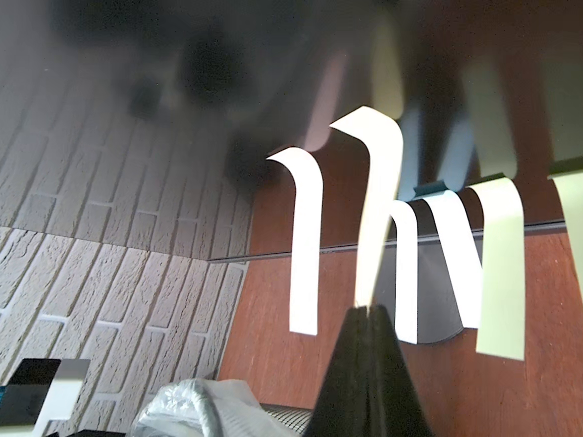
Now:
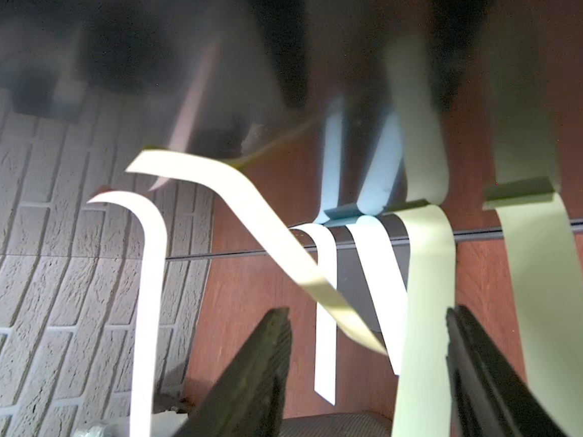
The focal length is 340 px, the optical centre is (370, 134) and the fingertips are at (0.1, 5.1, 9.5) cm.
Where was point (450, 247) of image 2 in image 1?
[520, 214]
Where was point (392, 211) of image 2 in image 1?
[470, 185]
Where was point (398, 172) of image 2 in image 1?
[472, 155]
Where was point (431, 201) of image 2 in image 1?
[506, 174]
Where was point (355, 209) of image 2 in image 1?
[438, 185]
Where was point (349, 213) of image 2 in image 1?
[433, 189]
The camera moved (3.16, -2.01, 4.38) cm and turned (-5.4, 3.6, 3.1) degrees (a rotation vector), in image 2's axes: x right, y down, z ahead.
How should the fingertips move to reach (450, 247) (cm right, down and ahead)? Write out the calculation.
Match in image 1: (520, 214)
Lens distortion: small
With the camera's turn undone = (520, 214) rotated by (5.4, -3.6, -3.1) degrees = (496, 172)
Disparity in y = 172 - 247 = -75 px
Pixels from centre = 172 - 134 = 38 px
Depth = (focal length · move down - pixels from centre · move ahead) / disparity = (340 · (-2.01) - 38 · 4.38) / (-75) = (-683.4 - 166.44) / (-75) = -849.84 / (-75) = 11.3 cm
Right of the camera ≈ 2.7 cm
Down from the camera ≈ 3.5 cm
Offset = (right, down, depth) - fingertips = (2.7, 3.5, 11.3) - (0.1, 5.1, 9.5) = (2.6, -1.6, 1.8) cm
If I closed now, would that point be between the fingertips? no
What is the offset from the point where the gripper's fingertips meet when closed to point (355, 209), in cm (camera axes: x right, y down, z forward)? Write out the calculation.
Match in image 1: (438, 185)
Lens distortion: small
With the camera's turn undone = (438, 185) rotated by (5.4, -3.6, -3.1) degrees = (417, 149)
Disparity in x = 417 - 355 = 62 px
Pixels from centre = 417 - 370 = 47 px
Depth = (focal length · move right - pixels from centre · move ahead) / disparity = (340 · 3.16 - 47 · 4.38) / 62 = (1074.4 - 205.86) / 62 = 868.54 / 62 = 14.0 cm
Right of the camera ≈ -0.6 cm
Down from the camera ≈ 2.9 cm
Offset = (right, down, depth) - fingertips = (-0.6, 2.9, 14.0) - (0.1, 5.1, 9.5) = (-0.7, -2.2, 4.5) cm
If I closed now, would that point be between the fingertips? no
